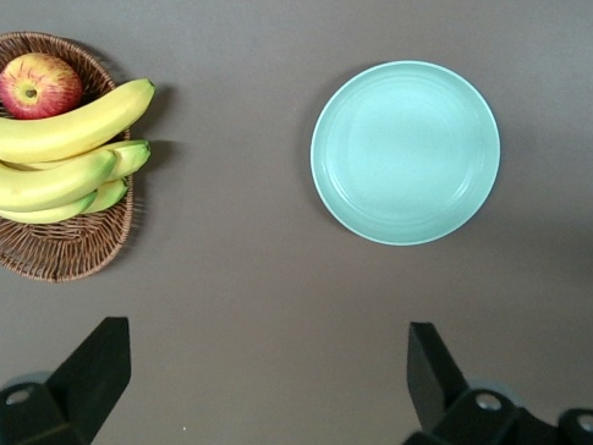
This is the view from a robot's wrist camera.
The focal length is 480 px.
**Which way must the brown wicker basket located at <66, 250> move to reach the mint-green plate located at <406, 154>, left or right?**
right

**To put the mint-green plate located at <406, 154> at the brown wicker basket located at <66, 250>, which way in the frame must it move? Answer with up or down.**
down

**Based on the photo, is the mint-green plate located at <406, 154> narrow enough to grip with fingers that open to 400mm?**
yes

